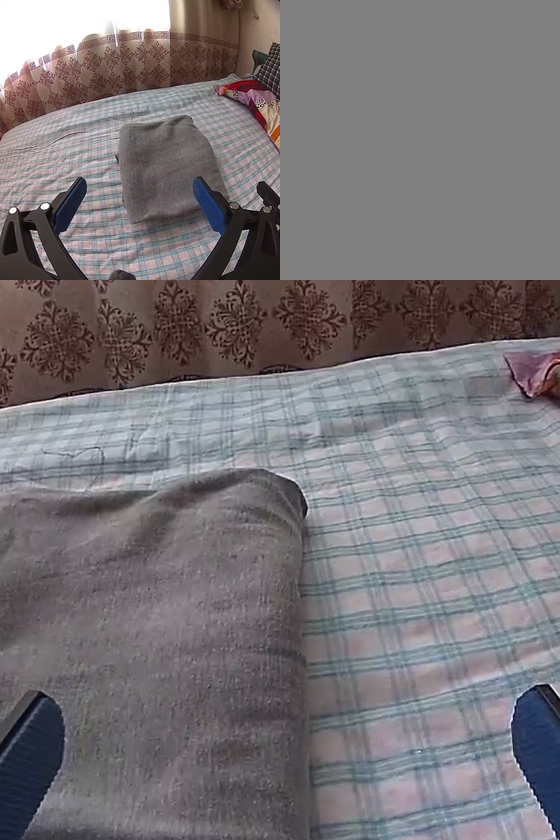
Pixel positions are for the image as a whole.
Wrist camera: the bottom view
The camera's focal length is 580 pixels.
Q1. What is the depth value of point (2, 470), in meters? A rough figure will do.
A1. 0.54 meters

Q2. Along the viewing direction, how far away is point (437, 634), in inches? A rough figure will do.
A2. 14 inches

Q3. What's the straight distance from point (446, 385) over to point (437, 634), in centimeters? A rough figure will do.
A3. 34 centimeters

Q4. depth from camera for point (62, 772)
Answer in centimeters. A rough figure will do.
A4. 25 centimeters

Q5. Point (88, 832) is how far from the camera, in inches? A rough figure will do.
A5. 9 inches

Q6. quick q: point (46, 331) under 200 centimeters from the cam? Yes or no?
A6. yes

